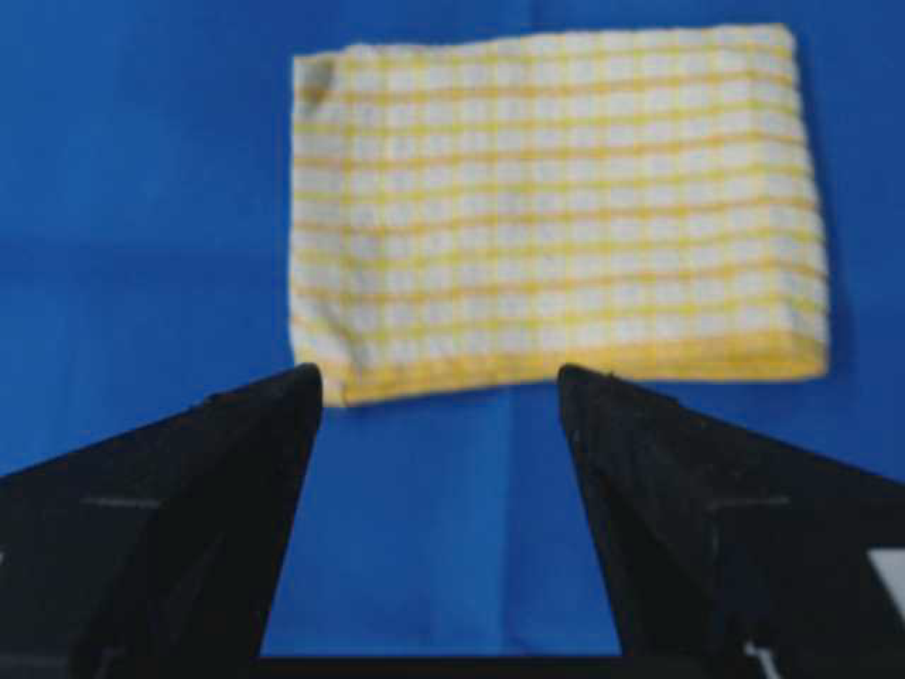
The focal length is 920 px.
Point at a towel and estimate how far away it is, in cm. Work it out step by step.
Position in the image: (559, 197)
Edge pixels: (290, 229), (817, 197)
Size in the image = √((817 − 290)² + (229 − 197)²) = 528 px
Actual size ≈ 18.1 cm
Distance from the camera = focal length × actual size / size in the image = 920 × 18.1 / 528 = 31.5 cm
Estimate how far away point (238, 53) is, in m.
0.36
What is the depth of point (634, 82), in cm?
33.2
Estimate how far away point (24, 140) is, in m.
0.36
